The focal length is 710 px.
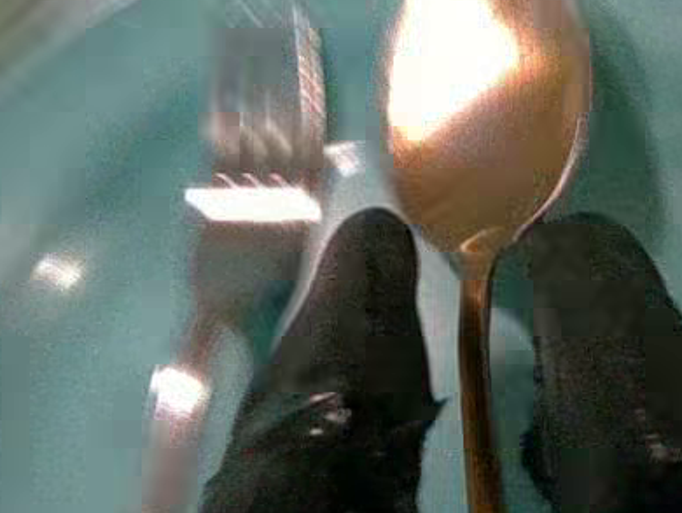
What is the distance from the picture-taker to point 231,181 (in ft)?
0.441

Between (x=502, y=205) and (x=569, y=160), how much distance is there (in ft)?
0.041

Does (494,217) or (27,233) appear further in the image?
(27,233)

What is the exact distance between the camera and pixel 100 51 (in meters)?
0.142

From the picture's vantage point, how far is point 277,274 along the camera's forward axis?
130mm

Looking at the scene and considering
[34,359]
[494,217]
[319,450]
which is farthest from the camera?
[34,359]

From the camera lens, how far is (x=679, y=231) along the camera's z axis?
111 mm

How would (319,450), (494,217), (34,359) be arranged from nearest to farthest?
1. (319,450)
2. (494,217)
3. (34,359)

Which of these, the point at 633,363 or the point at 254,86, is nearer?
the point at 633,363

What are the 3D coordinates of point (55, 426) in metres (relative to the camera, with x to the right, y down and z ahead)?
(-0.050, 0.030, 0.136)

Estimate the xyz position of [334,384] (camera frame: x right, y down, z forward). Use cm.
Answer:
(0.0, 1.2, 6.8)

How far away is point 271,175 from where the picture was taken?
133 mm

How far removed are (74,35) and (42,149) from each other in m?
0.023

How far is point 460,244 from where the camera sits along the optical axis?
0.111 meters

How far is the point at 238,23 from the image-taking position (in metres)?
0.134

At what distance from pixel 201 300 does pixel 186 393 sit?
16mm

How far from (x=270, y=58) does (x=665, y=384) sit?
0.313 feet

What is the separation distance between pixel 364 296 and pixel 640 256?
0.106 feet

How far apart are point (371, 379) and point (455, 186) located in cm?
5.0

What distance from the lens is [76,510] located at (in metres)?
0.130

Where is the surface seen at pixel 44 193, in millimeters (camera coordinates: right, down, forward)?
(-56, -12, 142)

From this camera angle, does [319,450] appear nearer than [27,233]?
Yes

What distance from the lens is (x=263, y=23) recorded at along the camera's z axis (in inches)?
5.25
